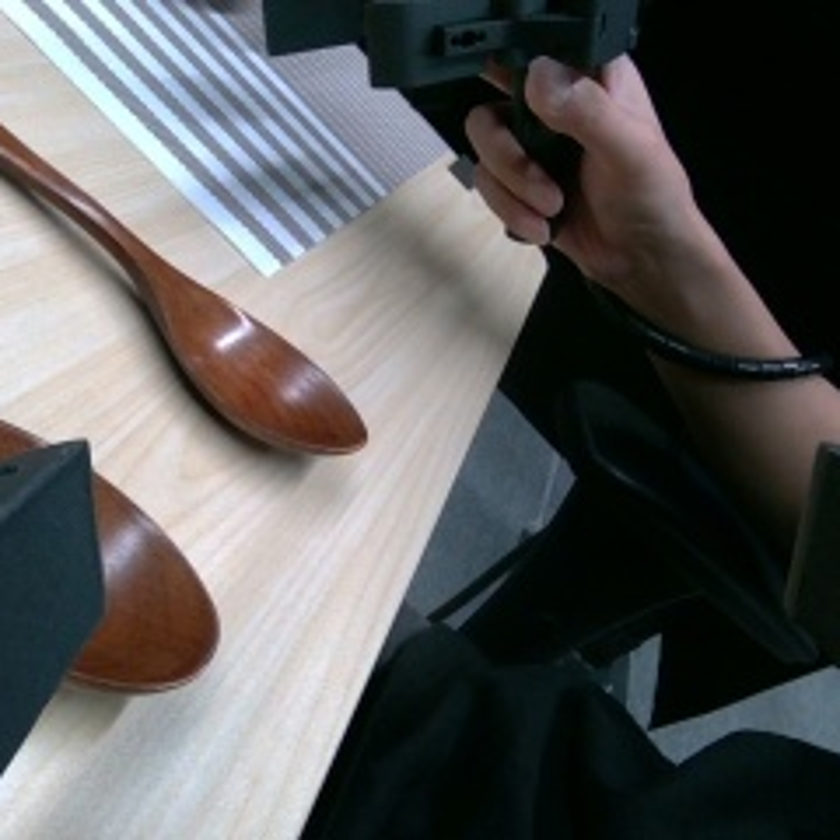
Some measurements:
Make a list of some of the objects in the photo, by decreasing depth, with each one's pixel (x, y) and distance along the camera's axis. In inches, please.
1. black chair: [642, 544]; 17.5 in
2. black wristband: [656, 341]; 14.0 in

